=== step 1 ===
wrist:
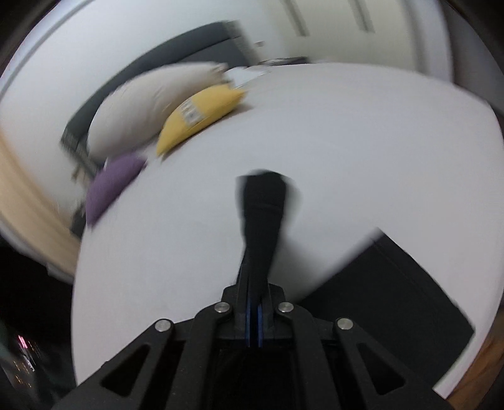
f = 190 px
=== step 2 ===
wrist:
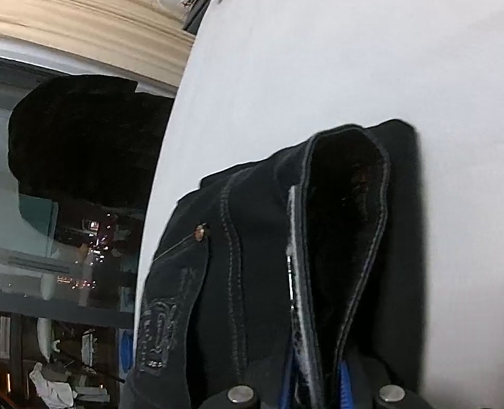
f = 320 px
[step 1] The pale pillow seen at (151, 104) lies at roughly 79.3 cm from the camera.
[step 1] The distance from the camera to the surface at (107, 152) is 89.7 cm.
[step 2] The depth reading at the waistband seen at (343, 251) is 12.1 cm.
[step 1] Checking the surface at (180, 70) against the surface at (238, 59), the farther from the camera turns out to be the surface at (238, 59).
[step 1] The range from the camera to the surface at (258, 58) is 157.0 cm.
